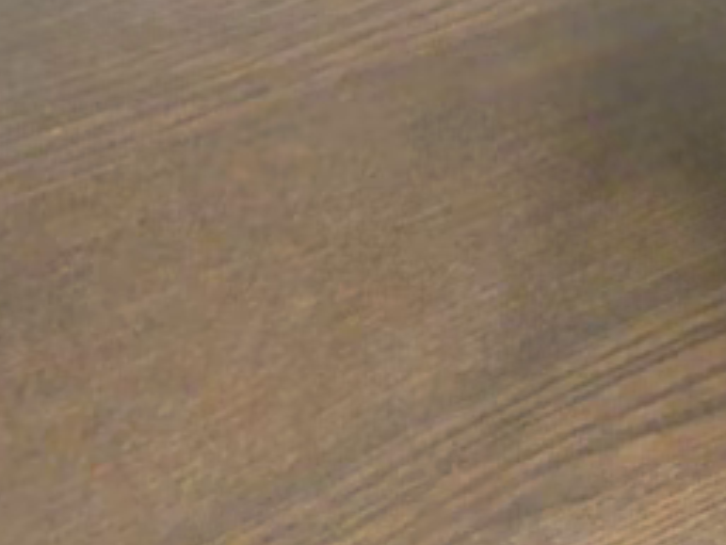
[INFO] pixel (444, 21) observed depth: 35.0 centimeters.
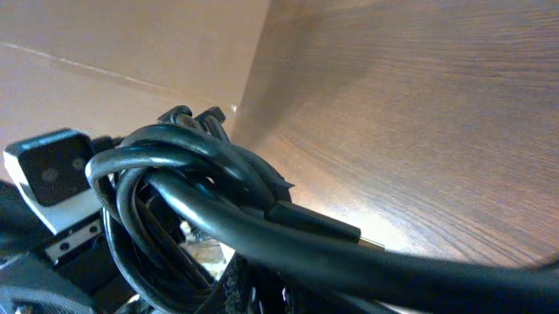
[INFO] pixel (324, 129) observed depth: 50.2 centimeters.
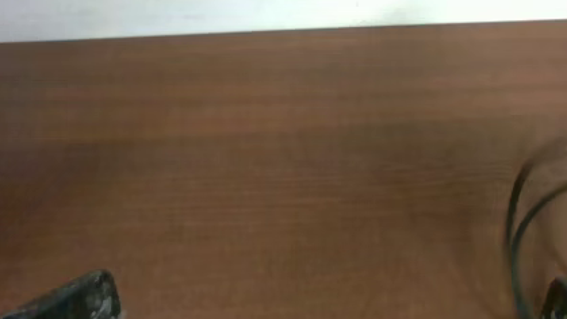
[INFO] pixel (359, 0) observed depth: 50.8 centimeters.
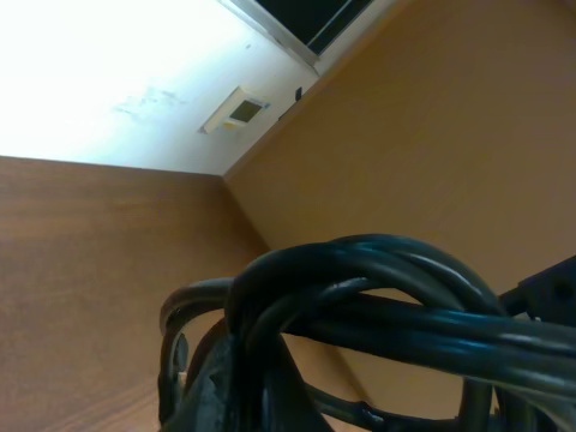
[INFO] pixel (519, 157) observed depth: 81.2 centimeters.
